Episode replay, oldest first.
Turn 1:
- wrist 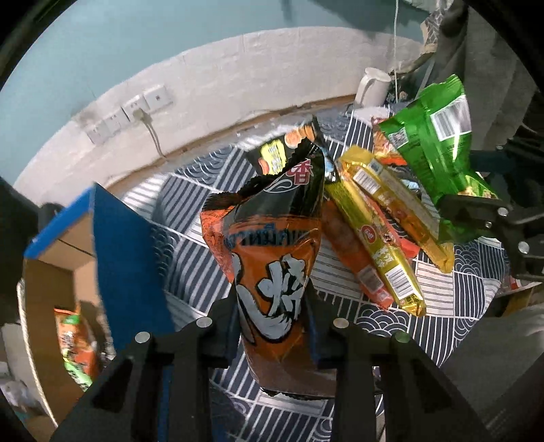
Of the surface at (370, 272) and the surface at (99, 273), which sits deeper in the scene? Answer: surface at (370, 272)
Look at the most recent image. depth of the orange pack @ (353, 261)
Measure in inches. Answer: 8.8
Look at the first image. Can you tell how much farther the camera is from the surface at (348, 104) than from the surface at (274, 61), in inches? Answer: 11.2
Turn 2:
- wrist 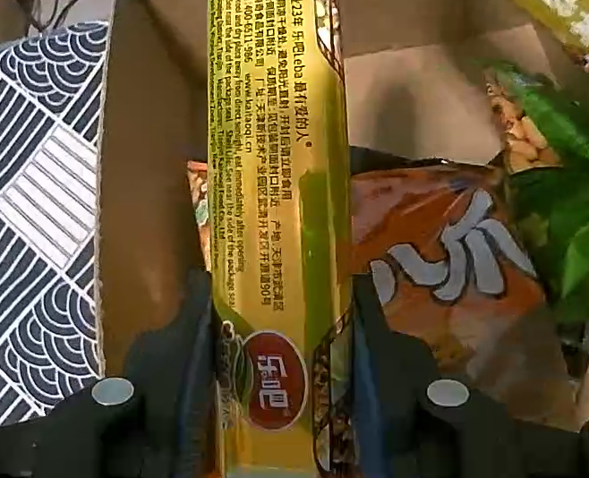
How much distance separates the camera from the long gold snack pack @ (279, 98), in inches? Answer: 4.2
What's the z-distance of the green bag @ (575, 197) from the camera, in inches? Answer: 8.2
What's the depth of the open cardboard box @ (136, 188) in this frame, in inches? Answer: 8.5
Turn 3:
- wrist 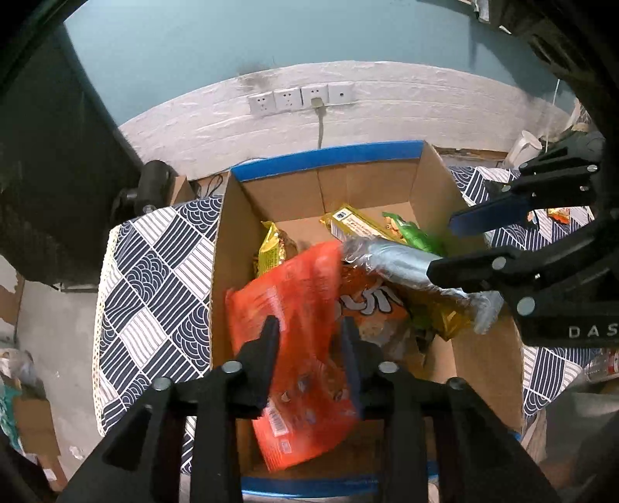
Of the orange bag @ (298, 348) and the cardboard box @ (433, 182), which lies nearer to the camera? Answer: orange bag
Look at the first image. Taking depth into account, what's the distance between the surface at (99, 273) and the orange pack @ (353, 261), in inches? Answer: 9.9
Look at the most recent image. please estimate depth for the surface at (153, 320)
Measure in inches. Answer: 11.5
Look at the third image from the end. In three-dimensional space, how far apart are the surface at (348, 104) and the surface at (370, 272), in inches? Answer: 38.2
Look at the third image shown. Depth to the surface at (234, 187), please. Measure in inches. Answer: 9.7
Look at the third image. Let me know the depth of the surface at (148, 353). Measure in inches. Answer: 10.5
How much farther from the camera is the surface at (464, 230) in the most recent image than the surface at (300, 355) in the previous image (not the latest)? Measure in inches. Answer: 0.9
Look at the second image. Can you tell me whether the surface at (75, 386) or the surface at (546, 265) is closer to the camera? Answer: surface at (546, 265)
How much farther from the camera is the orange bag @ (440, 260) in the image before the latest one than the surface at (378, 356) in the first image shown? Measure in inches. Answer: 5.6
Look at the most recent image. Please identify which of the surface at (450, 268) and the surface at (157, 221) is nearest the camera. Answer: surface at (450, 268)
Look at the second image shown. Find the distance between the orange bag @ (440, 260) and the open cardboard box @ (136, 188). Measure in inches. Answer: 4.8
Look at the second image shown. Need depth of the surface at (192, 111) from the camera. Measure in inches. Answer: 11.7
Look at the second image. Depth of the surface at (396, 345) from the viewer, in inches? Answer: 3.9
